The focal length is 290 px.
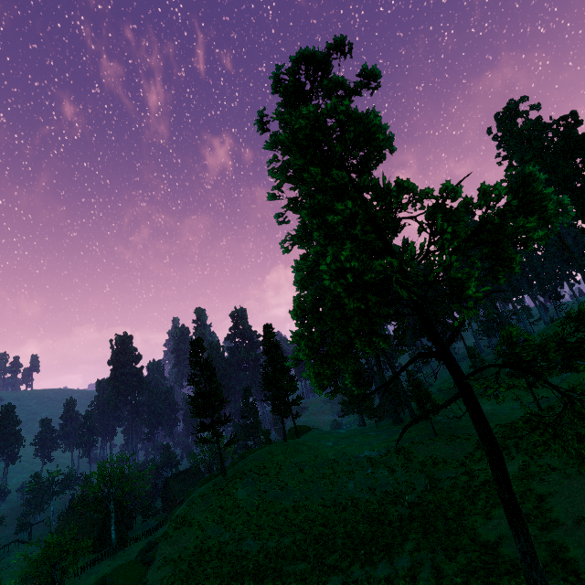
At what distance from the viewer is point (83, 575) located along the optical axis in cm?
4819

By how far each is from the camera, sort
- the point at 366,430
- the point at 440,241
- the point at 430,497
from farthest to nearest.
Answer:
the point at 366,430
the point at 430,497
the point at 440,241

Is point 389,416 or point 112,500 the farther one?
point 389,416

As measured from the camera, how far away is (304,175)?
8.26 m

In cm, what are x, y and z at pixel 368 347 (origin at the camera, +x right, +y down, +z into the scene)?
(211, 153, 809)

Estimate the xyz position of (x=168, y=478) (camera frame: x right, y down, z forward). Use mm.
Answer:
(-29350, 44078, 69312)

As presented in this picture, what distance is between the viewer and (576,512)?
15.1 meters

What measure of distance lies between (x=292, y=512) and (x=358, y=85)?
33.2 metres

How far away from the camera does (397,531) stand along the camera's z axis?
787 inches

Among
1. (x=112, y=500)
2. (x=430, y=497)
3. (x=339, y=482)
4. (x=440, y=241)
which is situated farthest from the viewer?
(x=112, y=500)

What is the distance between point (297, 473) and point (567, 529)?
2348cm

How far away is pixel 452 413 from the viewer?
37938 millimetres

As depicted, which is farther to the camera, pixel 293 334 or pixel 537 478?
pixel 537 478

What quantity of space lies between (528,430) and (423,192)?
641 centimetres

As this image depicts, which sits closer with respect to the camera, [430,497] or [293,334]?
[293,334]

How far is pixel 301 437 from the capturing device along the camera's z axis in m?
48.0

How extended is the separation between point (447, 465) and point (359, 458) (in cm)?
937

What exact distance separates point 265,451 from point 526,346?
3629cm

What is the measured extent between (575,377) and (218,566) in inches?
1755

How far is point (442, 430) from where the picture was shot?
3322 centimetres

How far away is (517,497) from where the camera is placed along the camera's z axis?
58.6 feet

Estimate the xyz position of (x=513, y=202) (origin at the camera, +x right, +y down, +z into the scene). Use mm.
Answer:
(5050, -2060, 6691)

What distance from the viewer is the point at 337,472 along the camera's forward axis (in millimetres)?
31109
